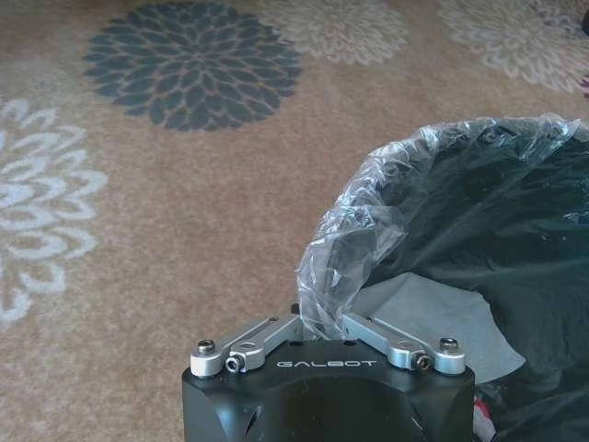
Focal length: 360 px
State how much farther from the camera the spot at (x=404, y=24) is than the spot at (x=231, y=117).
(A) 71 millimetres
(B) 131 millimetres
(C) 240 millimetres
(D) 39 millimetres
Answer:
C
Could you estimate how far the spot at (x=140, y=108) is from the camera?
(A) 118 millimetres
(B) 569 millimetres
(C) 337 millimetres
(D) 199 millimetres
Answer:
B
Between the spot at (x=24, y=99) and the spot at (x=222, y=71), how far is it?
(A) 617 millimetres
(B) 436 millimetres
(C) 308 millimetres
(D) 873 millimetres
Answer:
C
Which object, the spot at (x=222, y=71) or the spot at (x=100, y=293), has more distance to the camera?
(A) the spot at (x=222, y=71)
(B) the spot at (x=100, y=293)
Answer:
A
